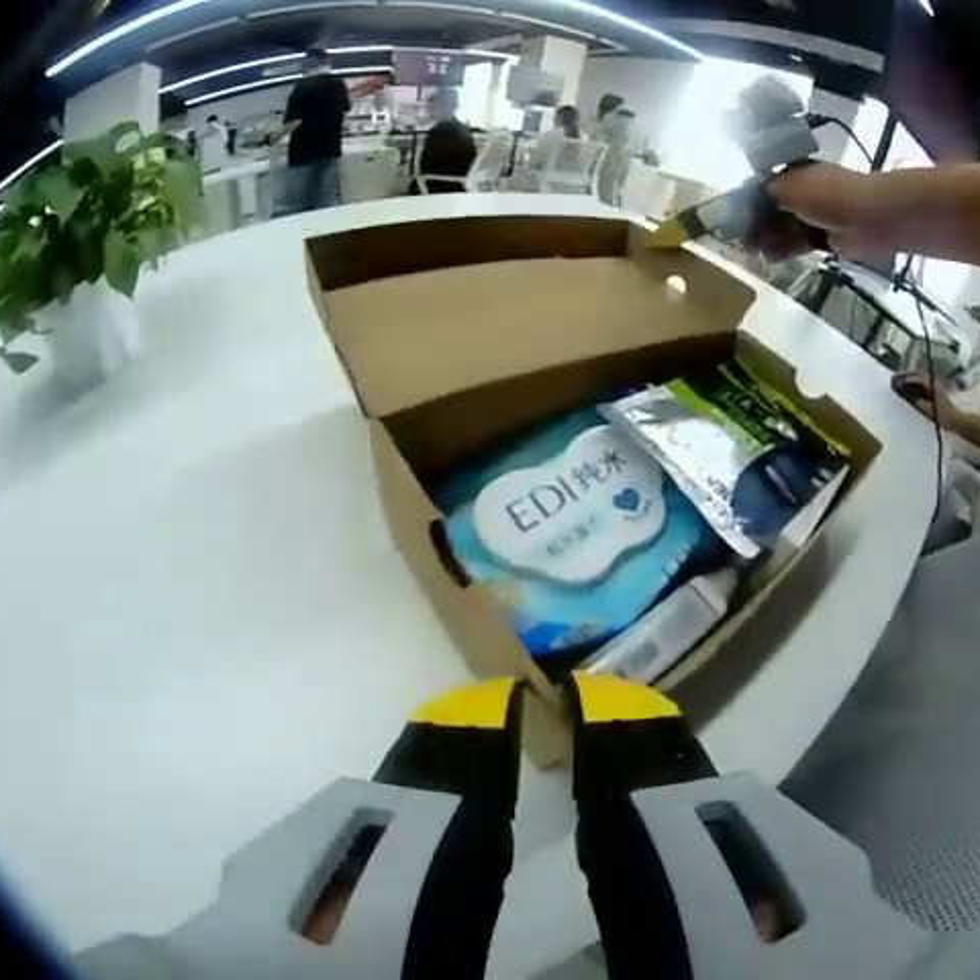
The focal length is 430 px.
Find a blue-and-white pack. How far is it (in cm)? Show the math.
Pixel: (574, 525)
Opposite edges: (508, 448), (639, 615)
Apparent span = √((639 − 508)² + (615 − 448)²) = 212 px
Real span ≈ 11.4 cm
Distance = focal length × real span ÷ apparent span = 430 × 11.4 ÷ 212 = 23.1 cm
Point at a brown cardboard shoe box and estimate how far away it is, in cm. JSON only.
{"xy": [478, 327], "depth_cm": 23.4}
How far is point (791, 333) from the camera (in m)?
0.59
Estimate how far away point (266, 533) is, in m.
0.23
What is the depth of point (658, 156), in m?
3.73
